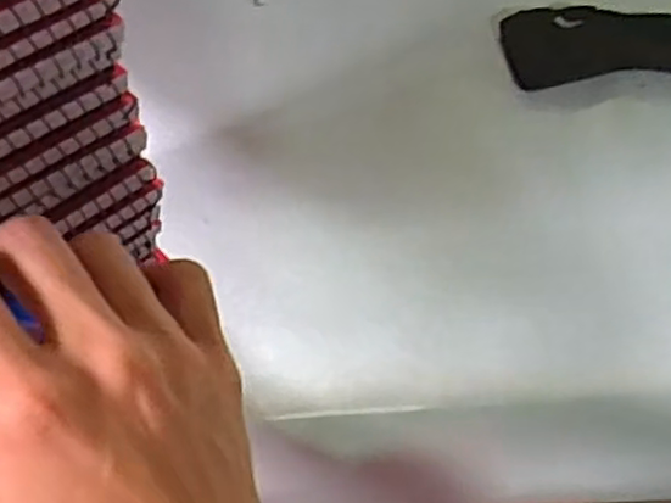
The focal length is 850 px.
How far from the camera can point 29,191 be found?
10.48 inches

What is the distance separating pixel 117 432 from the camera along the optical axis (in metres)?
0.192

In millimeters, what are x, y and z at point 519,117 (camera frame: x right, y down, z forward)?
(100, -74, 480)

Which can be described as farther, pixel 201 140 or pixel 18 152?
pixel 201 140

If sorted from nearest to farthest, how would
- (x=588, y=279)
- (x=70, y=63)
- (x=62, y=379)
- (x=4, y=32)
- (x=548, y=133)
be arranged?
(x=62, y=379) < (x=4, y=32) < (x=70, y=63) < (x=588, y=279) < (x=548, y=133)

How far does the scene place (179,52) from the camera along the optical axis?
1.585 ft

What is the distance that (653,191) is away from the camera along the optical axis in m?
0.460

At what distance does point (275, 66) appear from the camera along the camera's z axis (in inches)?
19.52

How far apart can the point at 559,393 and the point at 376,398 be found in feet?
0.282

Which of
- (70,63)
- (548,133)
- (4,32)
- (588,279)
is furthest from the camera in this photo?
(548,133)

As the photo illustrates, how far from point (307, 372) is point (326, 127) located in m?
0.153

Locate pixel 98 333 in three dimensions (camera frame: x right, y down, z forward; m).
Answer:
(-0.056, 0.019, 0.196)

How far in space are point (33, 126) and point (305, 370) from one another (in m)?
0.176

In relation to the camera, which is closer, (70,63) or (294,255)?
(70,63)

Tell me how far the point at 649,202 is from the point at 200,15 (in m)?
0.272

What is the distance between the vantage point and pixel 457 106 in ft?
1.593

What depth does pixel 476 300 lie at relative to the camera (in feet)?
1.352

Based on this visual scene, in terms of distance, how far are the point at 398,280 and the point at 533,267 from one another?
2.63 inches

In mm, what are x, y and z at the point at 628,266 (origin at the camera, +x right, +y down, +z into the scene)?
(142, 7, 438)

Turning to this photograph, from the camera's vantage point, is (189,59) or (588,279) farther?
(189,59)

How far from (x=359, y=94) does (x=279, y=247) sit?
12.3 cm

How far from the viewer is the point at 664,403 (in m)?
0.417

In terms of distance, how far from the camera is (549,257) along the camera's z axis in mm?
431
